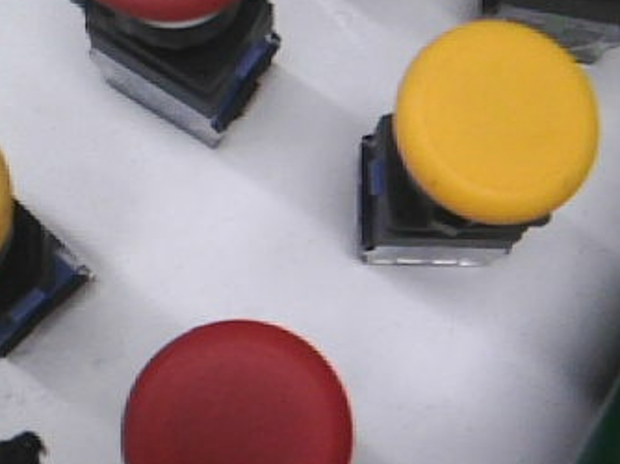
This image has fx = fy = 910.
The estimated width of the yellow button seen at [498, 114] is 0.04 meters.
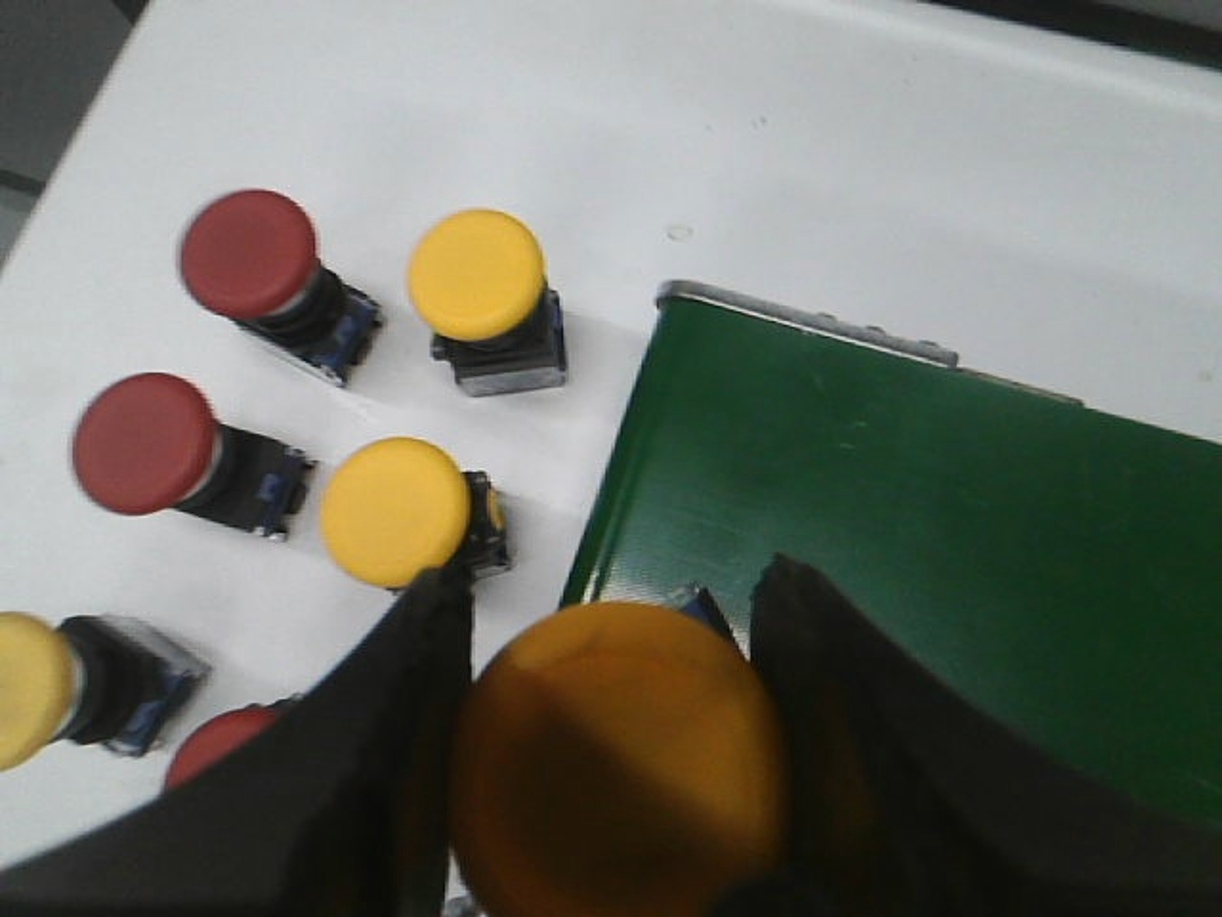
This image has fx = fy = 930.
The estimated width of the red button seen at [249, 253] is 0.04 meters.
